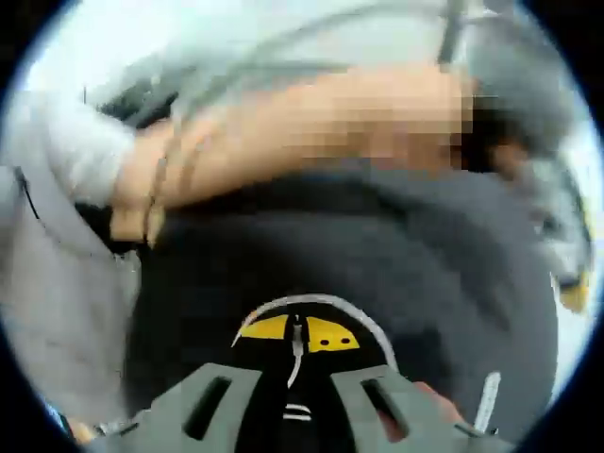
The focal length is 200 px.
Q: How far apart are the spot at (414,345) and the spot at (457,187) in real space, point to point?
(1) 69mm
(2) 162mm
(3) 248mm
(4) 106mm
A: 3
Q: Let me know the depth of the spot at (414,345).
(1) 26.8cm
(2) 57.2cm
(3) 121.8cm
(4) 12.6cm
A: 4
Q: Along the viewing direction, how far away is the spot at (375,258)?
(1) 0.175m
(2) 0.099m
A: 1
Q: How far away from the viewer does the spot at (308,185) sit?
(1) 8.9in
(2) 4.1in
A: 1
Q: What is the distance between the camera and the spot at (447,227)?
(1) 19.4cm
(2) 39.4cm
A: 1
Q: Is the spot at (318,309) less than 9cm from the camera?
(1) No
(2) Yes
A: 1
